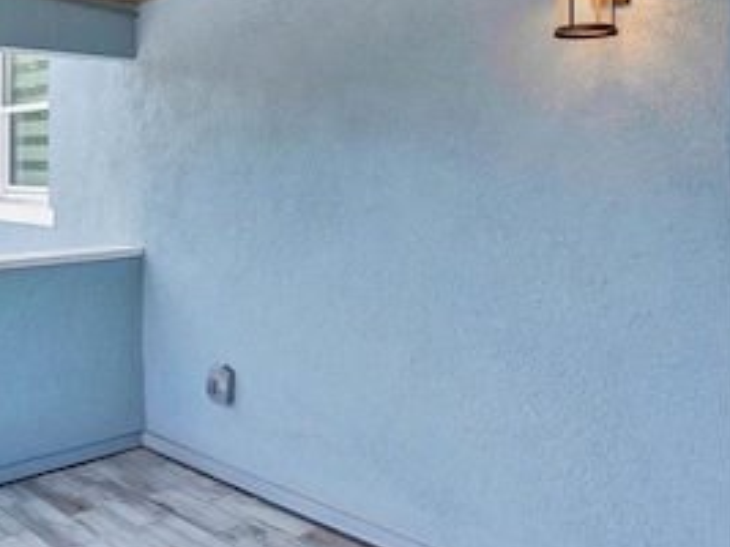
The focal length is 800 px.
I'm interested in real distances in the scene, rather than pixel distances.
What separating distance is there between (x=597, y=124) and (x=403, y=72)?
2.66 ft

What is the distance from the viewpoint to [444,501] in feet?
10.5

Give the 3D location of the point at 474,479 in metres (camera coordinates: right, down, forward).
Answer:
(0.37, 0.72, 3.09)

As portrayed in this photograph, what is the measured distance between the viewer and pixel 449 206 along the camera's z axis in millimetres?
3011

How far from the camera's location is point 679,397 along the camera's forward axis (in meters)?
2.58

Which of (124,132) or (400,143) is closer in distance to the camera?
(400,143)

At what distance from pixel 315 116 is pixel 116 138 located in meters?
1.63

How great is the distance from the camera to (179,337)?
4251mm

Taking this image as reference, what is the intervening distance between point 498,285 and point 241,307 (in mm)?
1443

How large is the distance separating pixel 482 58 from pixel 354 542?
2009 mm

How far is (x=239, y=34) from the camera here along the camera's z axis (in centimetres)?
373

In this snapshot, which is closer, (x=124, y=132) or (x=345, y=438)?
(x=345, y=438)

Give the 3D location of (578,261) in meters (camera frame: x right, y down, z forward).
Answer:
(0.67, -0.06, 2.72)

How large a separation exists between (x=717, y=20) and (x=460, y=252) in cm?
112

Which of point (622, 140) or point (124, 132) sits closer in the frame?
point (622, 140)

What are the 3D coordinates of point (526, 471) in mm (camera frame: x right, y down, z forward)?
(521, 650, 2936)

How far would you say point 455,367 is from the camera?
3.08m

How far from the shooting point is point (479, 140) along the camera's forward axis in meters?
2.90

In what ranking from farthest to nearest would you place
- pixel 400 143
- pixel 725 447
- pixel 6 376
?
pixel 6 376, pixel 400 143, pixel 725 447

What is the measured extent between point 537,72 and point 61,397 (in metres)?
2.87

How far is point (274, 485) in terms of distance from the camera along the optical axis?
383 centimetres

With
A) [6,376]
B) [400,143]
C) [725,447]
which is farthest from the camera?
[6,376]

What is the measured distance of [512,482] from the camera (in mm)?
2977
